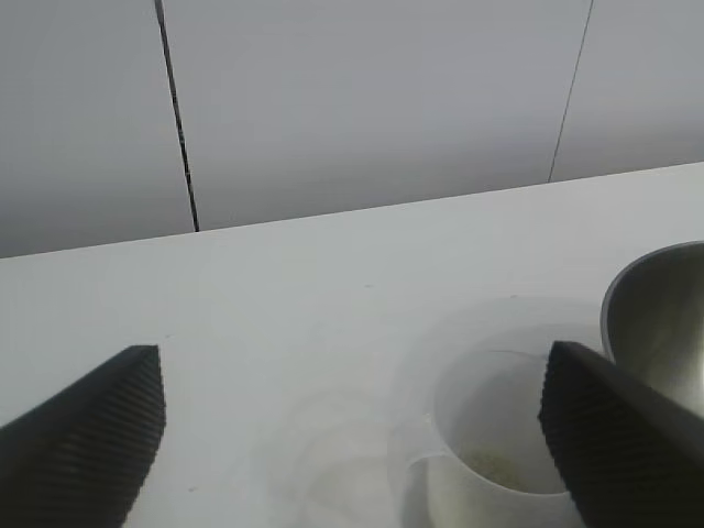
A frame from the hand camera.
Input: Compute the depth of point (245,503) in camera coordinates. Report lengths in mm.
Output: Its depth is about 280 mm.
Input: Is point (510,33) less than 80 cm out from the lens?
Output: Yes
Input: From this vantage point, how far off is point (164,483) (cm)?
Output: The camera is 28.9 cm from point (164,483).
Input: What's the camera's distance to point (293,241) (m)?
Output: Looks like 0.473 m.
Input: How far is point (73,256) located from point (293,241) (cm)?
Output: Estimated: 17.3 cm.
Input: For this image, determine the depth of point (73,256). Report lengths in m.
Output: 0.452 m, roughly.
